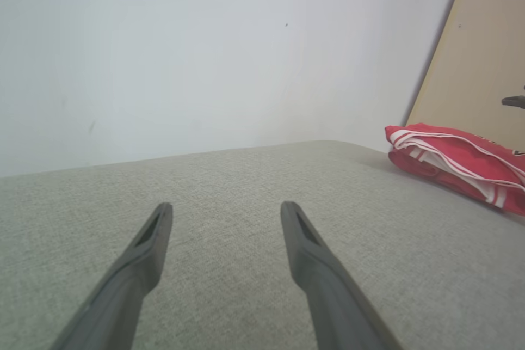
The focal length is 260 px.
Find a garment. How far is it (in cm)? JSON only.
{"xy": [467, 162], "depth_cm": 26.4}
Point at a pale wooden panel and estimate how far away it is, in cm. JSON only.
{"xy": [489, 61], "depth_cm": 74.3}
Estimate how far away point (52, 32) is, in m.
0.314
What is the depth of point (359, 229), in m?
0.183
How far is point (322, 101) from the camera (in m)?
0.714
